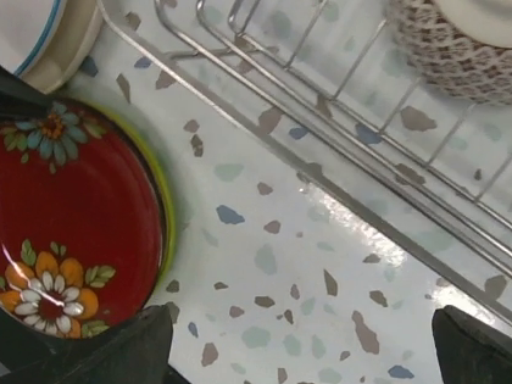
(1) Work out how far the gripper fingertips are from the white plate seen at (6, 1). [mm]
Solution: That's about 292 mm.
(2) How far off is the round red floral plate seen at (64, 209) from the hand's fingertips (mm)?
Solution: roughly 240 mm
